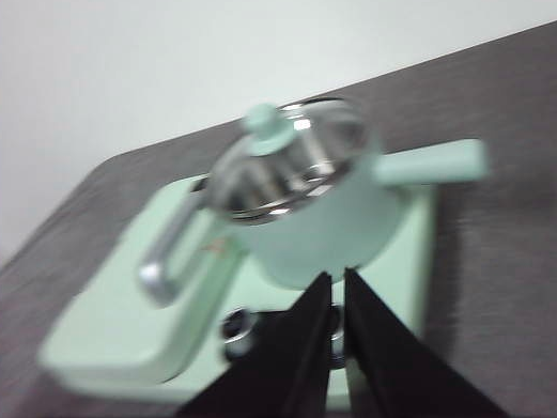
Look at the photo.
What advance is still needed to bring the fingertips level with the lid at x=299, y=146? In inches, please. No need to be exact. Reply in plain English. 11 inches forward.
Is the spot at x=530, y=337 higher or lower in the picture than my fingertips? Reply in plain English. The spot at x=530, y=337 is lower in the picture.
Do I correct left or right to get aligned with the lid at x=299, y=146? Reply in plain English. Going by the photo, left.
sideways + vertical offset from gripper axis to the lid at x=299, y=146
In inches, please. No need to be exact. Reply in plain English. Go 1 inch left and 2 inches down.
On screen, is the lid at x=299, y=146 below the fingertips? No.
